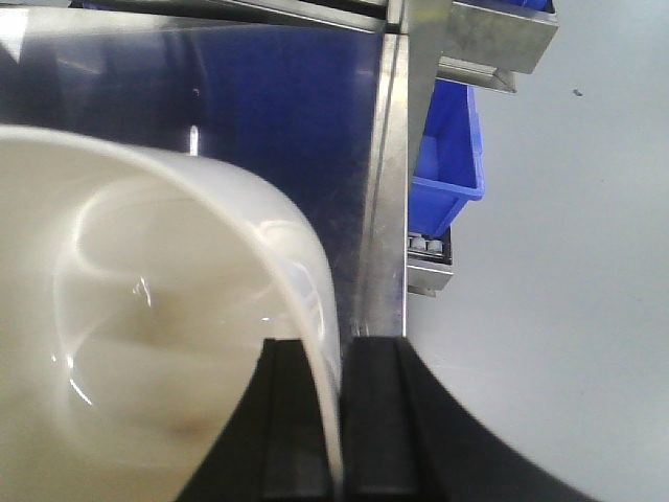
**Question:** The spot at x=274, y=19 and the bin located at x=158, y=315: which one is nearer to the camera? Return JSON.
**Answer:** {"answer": "bin located at x=158, y=315"}

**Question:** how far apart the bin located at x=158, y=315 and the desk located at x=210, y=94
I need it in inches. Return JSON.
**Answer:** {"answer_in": 13.6}

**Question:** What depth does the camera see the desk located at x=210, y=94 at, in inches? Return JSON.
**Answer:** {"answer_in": 18.9}

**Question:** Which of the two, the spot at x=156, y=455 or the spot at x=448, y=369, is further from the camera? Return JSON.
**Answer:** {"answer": "spot at x=448, y=369"}

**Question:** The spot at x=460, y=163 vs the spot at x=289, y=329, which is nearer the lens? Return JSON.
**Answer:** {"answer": "spot at x=289, y=329"}

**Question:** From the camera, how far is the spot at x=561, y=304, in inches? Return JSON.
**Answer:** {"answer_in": 48.4}

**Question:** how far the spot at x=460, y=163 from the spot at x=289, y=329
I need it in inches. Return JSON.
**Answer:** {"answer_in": 40.6}

